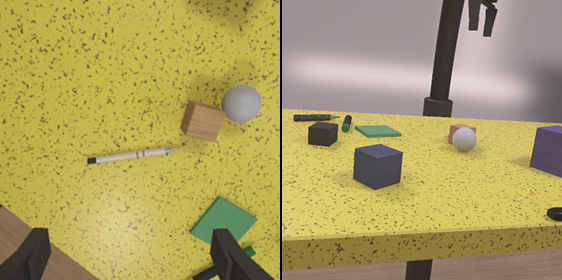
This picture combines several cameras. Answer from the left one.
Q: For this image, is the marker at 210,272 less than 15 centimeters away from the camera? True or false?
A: False.
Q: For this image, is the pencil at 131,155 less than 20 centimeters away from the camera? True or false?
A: False.
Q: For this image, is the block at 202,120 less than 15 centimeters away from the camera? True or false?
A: False.
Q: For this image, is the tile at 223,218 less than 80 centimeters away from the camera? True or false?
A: True.
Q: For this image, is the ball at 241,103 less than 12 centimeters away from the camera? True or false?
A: False.
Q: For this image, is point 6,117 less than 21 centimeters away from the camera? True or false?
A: False.
